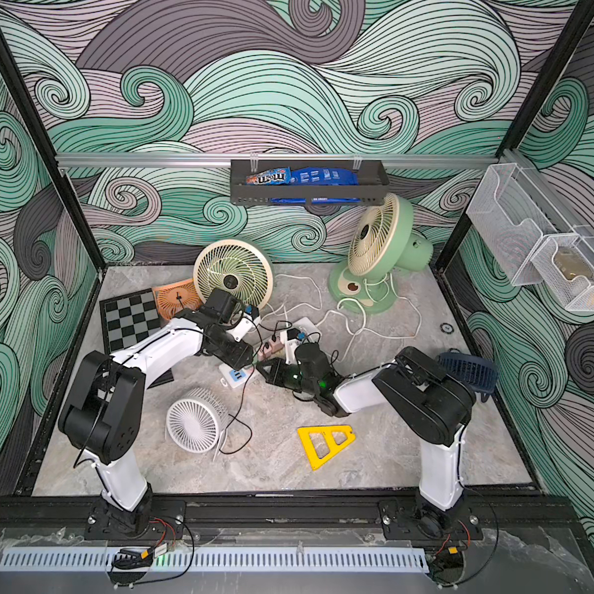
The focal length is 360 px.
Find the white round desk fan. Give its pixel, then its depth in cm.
(195, 423), 78.7 cm
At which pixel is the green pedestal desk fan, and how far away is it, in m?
(383, 246), 0.880 m
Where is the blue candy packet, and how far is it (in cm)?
(309, 175), 93.2 cm
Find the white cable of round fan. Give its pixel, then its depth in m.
(284, 309), 1.098 m
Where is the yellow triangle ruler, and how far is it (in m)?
(334, 449), 0.833 m
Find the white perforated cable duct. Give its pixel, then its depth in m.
(9, 559), 0.712 m
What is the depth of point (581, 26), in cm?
73.7
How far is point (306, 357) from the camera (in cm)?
76.3
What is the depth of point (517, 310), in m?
0.93
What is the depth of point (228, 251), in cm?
98.7
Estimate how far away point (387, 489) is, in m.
0.82
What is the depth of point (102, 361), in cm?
49.7
